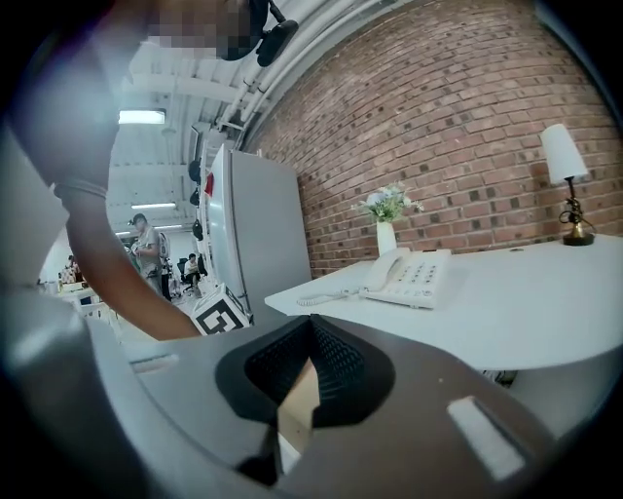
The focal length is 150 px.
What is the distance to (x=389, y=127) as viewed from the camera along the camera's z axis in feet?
1.948

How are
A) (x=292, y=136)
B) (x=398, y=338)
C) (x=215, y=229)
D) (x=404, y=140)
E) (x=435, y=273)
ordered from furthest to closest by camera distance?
(x=292, y=136) → (x=215, y=229) → (x=404, y=140) → (x=435, y=273) → (x=398, y=338)

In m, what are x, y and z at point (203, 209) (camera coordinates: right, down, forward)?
(-0.881, -0.303, 1.023)

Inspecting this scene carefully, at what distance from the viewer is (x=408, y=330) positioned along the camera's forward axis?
6.70 inches

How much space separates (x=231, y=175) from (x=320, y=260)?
79.8cm

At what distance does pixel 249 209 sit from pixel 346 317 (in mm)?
740

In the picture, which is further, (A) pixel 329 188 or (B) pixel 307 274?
(B) pixel 307 274

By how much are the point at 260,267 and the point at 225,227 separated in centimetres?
28.2

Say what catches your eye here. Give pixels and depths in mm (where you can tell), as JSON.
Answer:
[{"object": "white desk", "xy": [526, 307]}, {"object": "lamp", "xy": [563, 165]}, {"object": "grey cabinet", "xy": [254, 235], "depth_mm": 780}, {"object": "white telephone", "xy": [412, 277], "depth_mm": 268}]

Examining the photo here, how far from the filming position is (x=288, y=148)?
3.897ft

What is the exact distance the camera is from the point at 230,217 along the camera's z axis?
0.685m

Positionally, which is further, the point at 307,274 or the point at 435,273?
the point at 307,274

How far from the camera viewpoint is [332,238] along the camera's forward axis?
0.976 meters

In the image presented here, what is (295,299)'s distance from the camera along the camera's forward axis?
15.33 inches

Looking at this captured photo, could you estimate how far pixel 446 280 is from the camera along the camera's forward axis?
236 mm

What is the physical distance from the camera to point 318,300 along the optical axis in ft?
1.118

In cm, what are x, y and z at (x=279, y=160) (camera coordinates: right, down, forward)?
(-31.5, -83.6, 129.7)

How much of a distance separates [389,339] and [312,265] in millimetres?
1077
